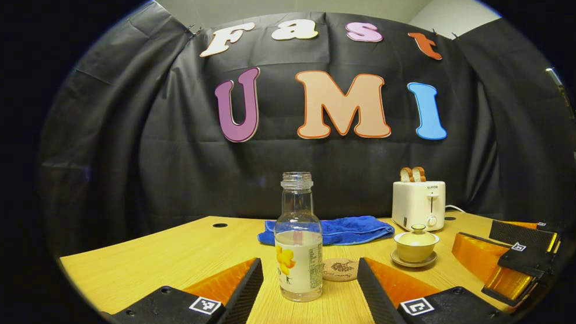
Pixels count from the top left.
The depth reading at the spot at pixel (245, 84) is sixty-nine centimetres.
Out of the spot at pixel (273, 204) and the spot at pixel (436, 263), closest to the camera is the spot at pixel (436, 263).
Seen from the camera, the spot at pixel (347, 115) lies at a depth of sixty-two centimetres.
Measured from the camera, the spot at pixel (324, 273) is twenty-five centimetres away.
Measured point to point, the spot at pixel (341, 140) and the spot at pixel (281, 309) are fifty-eight centimetres apart.
